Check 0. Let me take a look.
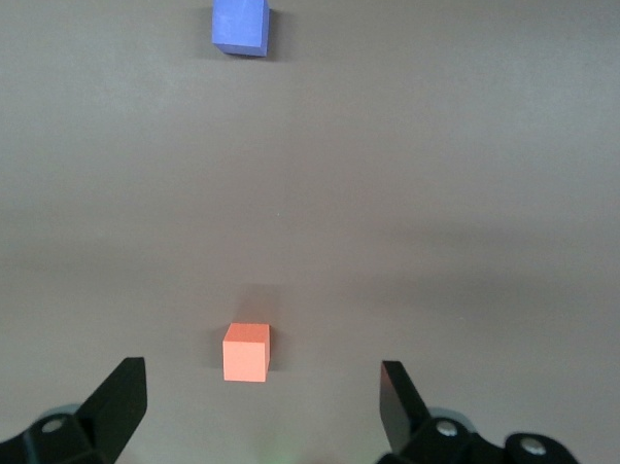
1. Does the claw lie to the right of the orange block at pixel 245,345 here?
Yes
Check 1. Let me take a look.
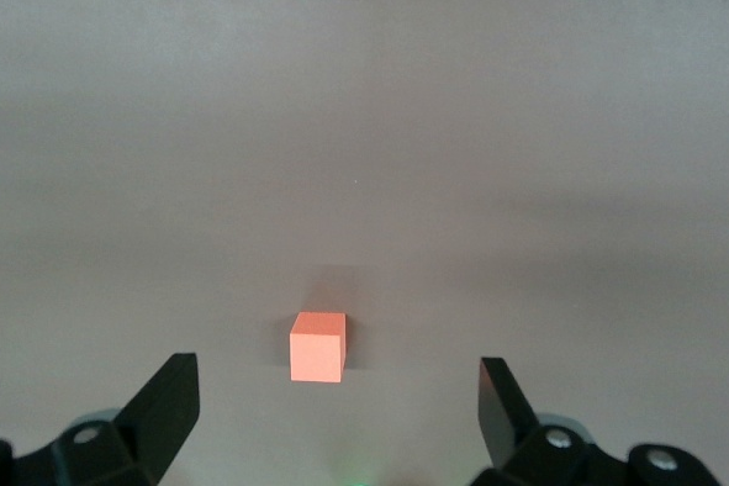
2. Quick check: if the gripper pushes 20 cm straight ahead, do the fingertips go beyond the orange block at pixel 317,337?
No
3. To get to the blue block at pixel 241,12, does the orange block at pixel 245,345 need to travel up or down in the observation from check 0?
up
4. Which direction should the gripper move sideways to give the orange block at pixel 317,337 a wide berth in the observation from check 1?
right
